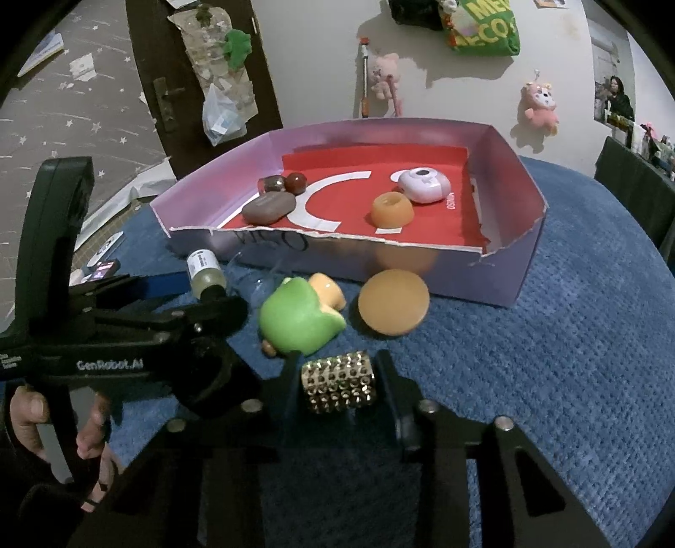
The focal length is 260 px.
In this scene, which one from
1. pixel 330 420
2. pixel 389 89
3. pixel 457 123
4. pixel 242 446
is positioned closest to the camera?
pixel 242 446

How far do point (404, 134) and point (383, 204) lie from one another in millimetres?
144

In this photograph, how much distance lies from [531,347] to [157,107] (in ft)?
3.99

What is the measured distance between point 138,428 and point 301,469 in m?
0.12

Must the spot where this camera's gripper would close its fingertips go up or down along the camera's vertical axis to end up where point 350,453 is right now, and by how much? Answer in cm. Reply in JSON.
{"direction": "down", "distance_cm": 3.4}

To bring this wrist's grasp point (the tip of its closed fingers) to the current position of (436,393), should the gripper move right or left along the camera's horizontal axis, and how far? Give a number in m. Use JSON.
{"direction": "right", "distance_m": 0.046}

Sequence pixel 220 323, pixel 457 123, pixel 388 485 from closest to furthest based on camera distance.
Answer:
1. pixel 388 485
2. pixel 220 323
3. pixel 457 123

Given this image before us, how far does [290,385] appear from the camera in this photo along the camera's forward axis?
0.299ft

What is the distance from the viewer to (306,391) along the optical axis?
0.10m

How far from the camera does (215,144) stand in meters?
0.89

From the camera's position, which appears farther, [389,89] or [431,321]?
[389,89]

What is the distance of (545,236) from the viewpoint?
0.17m

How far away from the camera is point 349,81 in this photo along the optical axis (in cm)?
100.1

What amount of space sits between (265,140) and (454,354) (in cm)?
37.3

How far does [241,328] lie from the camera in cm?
15.8

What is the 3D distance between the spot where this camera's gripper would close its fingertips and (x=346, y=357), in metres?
0.02

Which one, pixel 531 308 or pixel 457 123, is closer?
pixel 531 308

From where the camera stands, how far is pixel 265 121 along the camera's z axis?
1189mm

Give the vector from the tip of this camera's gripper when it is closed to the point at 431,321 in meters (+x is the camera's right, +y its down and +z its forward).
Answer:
(0.052, -0.020, 0.009)

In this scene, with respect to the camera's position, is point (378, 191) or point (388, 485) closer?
point (388, 485)

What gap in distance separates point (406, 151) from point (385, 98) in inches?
39.62

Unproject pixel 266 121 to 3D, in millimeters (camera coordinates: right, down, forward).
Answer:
(-409, -980, 1201)

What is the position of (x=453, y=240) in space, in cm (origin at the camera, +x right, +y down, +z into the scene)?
(8.6, -3.9, 17.7)

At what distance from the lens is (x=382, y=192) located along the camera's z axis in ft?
0.84

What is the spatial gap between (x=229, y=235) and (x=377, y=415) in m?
0.15

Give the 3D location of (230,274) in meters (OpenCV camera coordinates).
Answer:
(-0.091, -0.016, 0.203)

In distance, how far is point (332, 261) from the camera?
0.15m
